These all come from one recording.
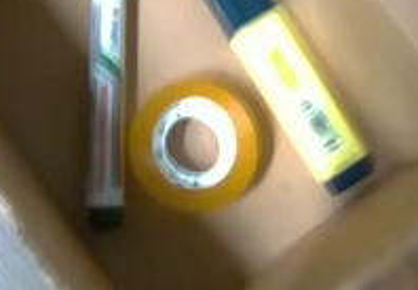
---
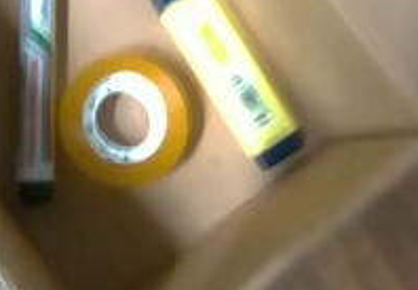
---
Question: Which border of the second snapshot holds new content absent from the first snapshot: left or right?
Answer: right

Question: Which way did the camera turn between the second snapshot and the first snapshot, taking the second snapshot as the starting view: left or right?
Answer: left

